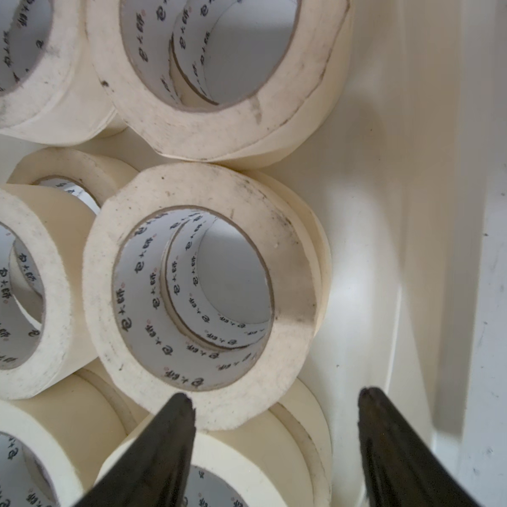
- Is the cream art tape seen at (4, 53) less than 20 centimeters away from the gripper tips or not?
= no
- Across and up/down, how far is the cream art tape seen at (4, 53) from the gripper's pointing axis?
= left 16.7 centimeters, up 11.0 centimeters
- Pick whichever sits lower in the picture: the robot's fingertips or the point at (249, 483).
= the point at (249, 483)
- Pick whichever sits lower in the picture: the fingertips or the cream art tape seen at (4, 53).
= the fingertips
